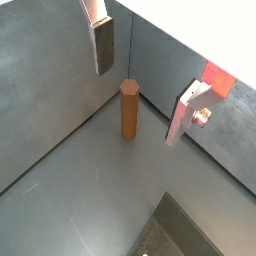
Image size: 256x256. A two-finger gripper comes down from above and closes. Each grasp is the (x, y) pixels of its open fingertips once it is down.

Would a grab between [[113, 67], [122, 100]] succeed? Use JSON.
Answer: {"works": false, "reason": "finger_hits_object"}

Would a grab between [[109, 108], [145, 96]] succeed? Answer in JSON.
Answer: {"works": true}

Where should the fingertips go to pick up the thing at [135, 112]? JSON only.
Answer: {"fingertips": [[114, 103], [143, 104]]}

